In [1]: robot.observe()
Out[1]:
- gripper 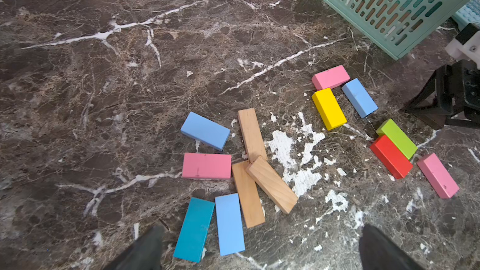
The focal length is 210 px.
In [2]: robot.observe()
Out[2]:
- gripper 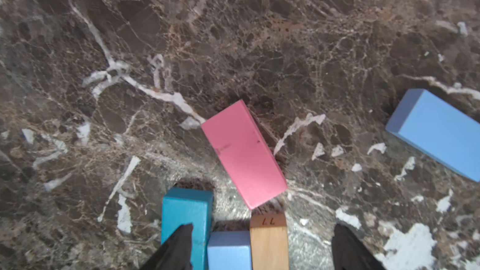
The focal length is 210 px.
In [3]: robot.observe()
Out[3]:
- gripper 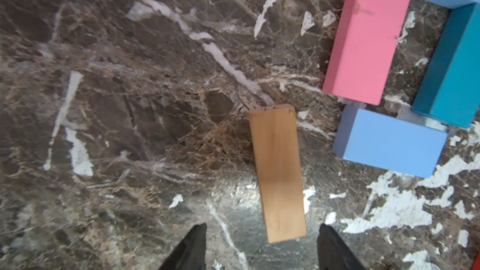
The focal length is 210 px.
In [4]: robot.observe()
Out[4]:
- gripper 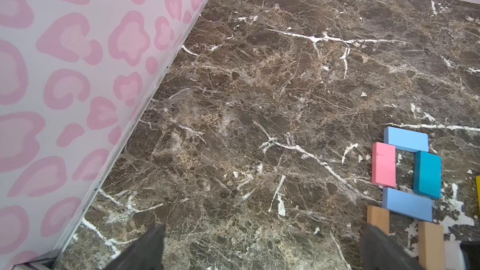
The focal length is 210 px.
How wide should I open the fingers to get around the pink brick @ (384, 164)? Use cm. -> 3.5 cm
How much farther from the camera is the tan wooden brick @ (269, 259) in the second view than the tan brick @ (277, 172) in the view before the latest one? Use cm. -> 2.1 cm
